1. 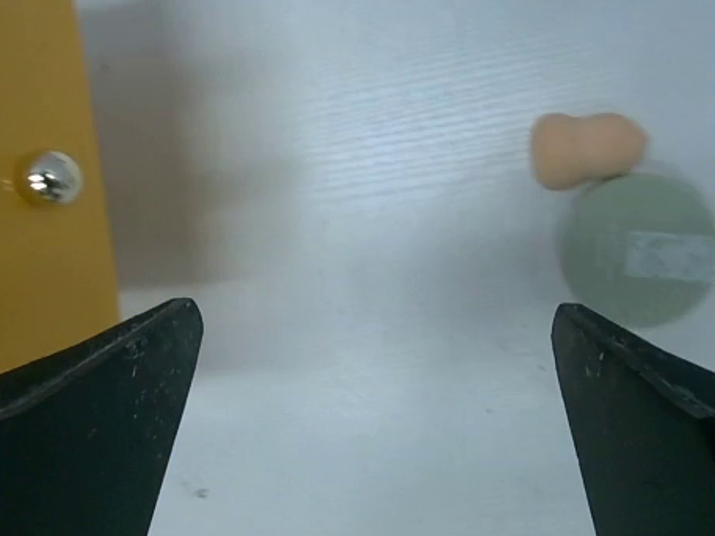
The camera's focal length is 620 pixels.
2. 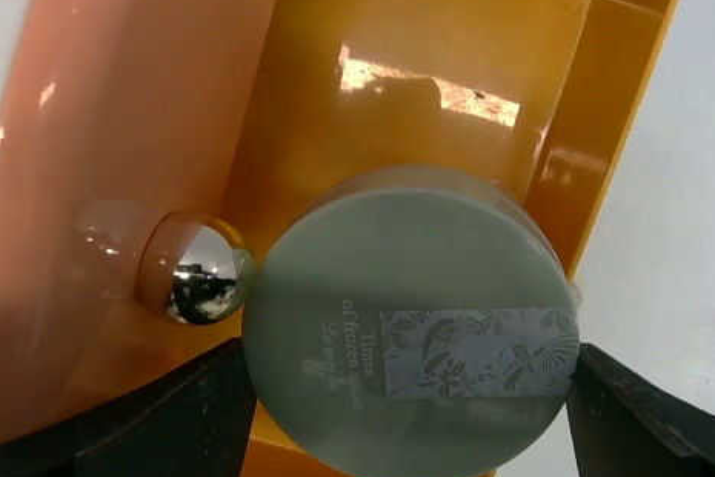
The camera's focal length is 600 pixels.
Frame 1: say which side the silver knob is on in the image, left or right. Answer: left
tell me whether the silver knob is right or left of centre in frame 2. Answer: left
